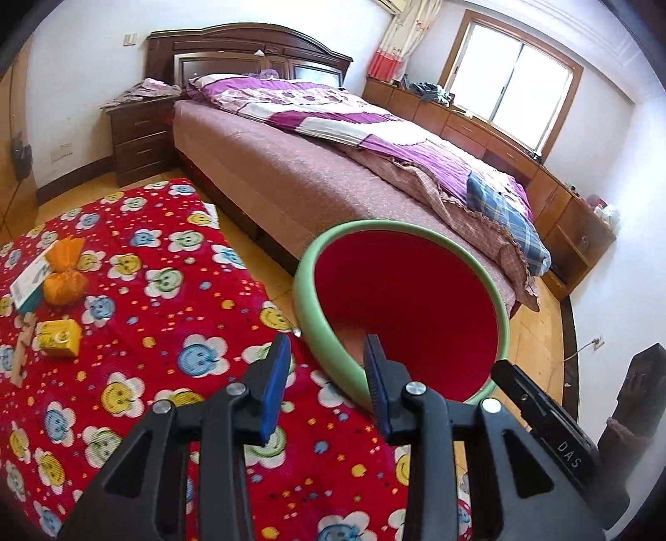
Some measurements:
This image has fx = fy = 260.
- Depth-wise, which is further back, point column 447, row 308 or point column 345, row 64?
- Ranking point column 447, row 308 and point column 345, row 64 by depth, the farther comes out as point column 345, row 64.
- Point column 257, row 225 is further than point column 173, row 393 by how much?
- The depth gap between point column 173, row 393 and the farther point column 257, row 225 is 82.1 centimeters.
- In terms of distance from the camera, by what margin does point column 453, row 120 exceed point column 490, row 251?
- Seen from the camera, point column 453, row 120 lies further off than point column 490, row 251 by about 162.2 centimeters.
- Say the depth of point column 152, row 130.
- From where the picture was taken, point column 152, row 130 is about 105.6 centimeters away.
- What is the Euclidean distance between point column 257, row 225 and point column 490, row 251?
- In the real scene, point column 257, row 225 and point column 490, row 251 are separated by 80.9 centimeters, point to point.
